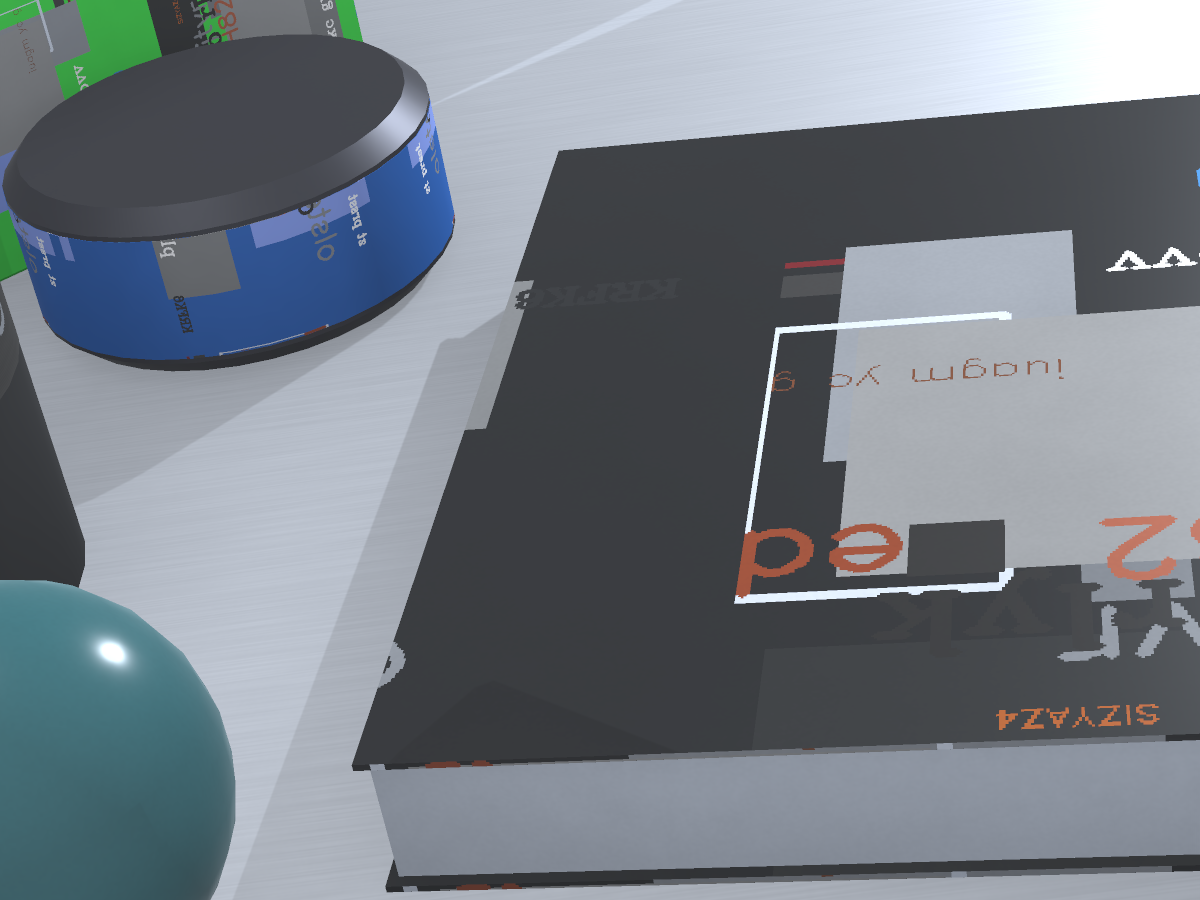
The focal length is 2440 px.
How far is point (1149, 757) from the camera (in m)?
0.30
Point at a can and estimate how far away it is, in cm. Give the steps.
Pixel: (231, 201)
Edges: (23, 255), (440, 151)
Span in the image = sqrt((440 - 23)**2 + (255 - 151)**2) = 430 px
Physical span ~ 8.2 cm
Depth = focal length * physical span / span in the image = 2440 * 8.2 / 430 = 46.5 cm
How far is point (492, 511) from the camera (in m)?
0.36
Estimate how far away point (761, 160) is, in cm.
45.1
